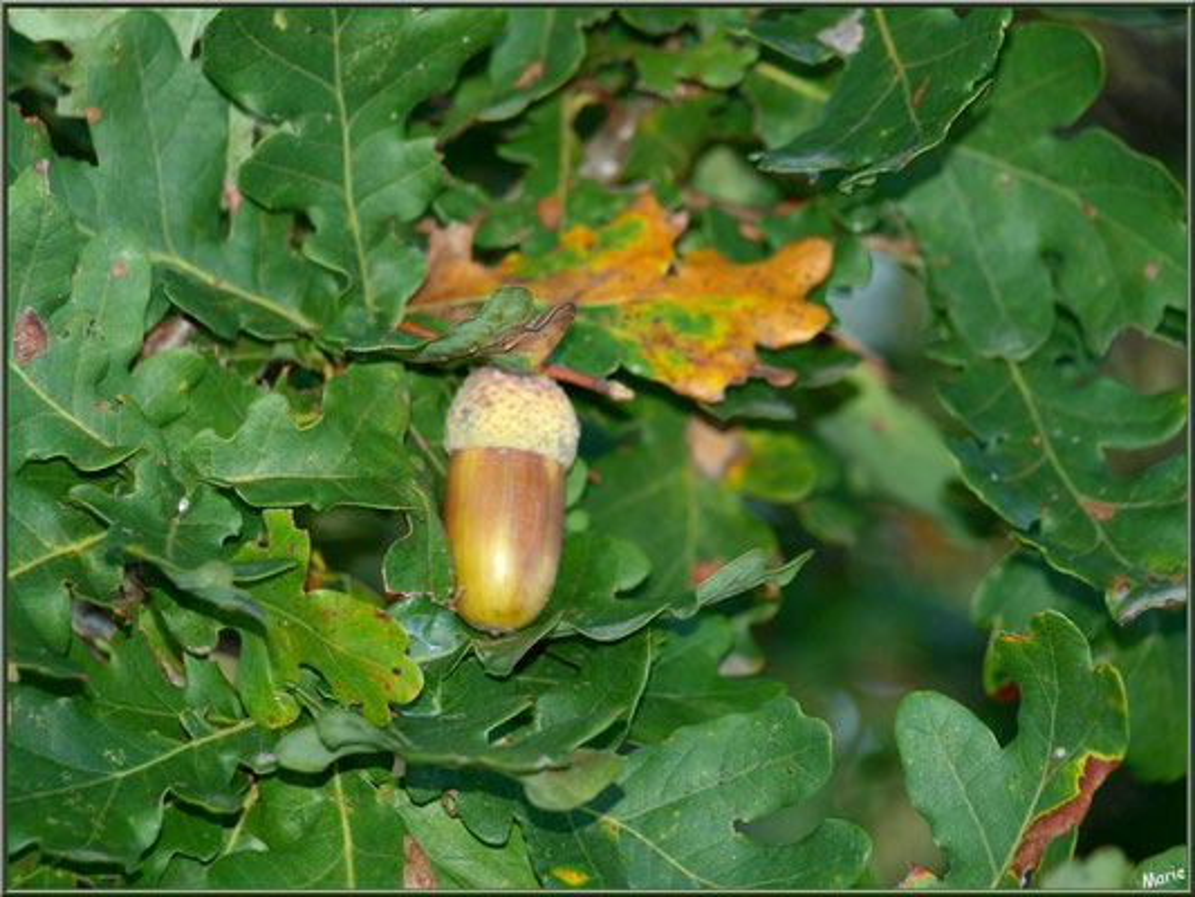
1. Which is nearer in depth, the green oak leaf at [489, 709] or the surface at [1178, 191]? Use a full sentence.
For the green oak leaf at [489, 709] versus the surface at [1178, 191], closer to the camera is the green oak leaf at [489, 709].
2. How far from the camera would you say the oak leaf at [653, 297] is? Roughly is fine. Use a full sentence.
The distance between the camera and the oak leaf at [653, 297] comes out to 301 mm.
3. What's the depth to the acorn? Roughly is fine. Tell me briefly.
The acorn sits 277 mm from the camera.
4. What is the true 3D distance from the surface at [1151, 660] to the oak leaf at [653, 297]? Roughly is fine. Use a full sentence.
The actual distance between the surface at [1151, 660] and the oak leaf at [653, 297] is close to 92 mm.
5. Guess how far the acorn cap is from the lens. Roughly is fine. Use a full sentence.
The estimated depth of the acorn cap from the camera is 279 mm.
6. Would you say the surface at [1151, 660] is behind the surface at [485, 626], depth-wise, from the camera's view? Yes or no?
Yes
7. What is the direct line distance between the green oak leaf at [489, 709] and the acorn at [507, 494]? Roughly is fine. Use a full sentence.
In the real scene, the green oak leaf at [489, 709] and the acorn at [507, 494] are separated by 34 mm, point to point.
